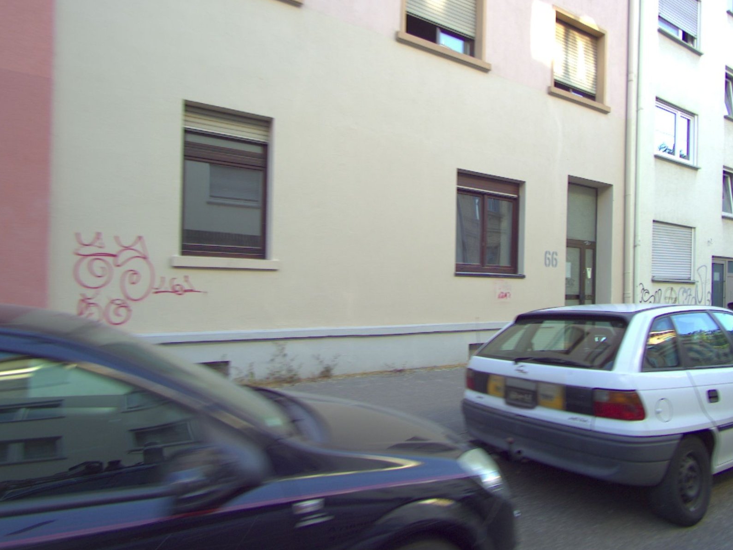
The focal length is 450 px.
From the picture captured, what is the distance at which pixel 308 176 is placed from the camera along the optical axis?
6103 mm

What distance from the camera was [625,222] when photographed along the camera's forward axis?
988cm

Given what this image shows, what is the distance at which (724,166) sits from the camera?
12.7 m

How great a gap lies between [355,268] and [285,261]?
108cm

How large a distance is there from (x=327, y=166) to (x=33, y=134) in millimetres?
3334

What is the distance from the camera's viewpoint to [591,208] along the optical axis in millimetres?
10076

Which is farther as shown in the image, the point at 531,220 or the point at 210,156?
the point at 531,220

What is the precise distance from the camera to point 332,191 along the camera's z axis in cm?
631

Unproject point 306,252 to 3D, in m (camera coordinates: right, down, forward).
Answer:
(-0.81, -0.30, 6.10)

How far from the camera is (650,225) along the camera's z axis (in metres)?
10.8

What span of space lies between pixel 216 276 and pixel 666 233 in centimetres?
1085

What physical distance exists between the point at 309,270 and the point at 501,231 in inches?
170

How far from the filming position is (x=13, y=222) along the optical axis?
4.40m

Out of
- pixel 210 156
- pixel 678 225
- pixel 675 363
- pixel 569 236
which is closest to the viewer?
pixel 675 363

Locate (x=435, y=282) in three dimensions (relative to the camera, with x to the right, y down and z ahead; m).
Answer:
(1.10, 0.11, 7.28)

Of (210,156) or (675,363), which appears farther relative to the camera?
(210,156)

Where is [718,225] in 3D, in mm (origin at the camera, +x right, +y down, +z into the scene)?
(9534, -1302, 12522)

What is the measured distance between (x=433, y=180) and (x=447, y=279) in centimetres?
155

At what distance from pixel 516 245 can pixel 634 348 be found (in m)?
5.45

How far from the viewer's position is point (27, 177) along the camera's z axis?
4.43 meters

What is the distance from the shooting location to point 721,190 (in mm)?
13319

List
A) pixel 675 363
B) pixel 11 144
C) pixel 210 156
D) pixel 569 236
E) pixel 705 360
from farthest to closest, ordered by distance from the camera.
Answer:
pixel 569 236 > pixel 210 156 > pixel 11 144 > pixel 705 360 > pixel 675 363

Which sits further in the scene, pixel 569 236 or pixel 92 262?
pixel 569 236
